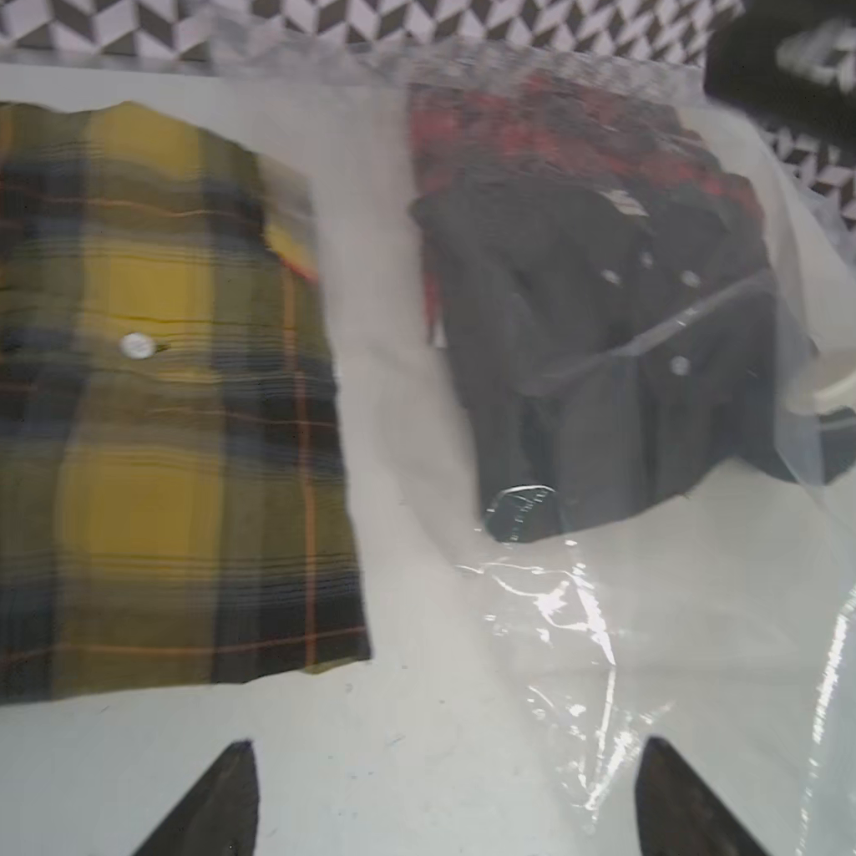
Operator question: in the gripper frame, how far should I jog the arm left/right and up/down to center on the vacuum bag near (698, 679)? 0.178 m right, then 0.193 m down
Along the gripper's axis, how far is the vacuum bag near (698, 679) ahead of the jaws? 0.170 m
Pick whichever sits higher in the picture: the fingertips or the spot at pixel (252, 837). the fingertips
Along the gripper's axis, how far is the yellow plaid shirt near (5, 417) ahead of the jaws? 0.162 m
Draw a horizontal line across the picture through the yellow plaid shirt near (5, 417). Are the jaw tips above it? no
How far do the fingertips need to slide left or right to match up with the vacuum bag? 0.178 m right
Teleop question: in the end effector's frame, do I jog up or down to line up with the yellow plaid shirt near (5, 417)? down
